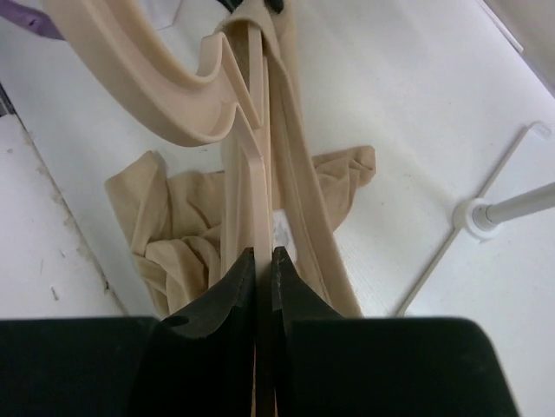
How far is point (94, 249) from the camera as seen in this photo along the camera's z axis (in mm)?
411

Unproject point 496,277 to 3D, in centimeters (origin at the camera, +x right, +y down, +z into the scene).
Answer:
(29.5, 9.0, 46.1)

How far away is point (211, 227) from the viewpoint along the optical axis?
0.417 meters

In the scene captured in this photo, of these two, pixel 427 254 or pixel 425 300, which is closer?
pixel 425 300

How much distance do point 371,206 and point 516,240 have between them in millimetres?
214

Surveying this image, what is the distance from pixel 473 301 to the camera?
451 millimetres

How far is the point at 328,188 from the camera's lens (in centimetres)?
44.8

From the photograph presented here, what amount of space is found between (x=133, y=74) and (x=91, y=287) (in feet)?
1.314

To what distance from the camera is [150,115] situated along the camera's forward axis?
7.6 cm

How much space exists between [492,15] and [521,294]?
0.448 meters

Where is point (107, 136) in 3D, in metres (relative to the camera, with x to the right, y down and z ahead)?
(-0.224, -0.096, 0.443)

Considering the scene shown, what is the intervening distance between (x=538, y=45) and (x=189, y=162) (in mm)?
587

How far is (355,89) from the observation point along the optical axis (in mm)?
500

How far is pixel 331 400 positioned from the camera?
0.030 m

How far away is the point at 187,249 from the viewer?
15.11 inches

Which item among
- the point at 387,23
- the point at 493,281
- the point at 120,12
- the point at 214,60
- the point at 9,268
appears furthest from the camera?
the point at 387,23

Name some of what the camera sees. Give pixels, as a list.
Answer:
- peach-beige hanger [164,95]
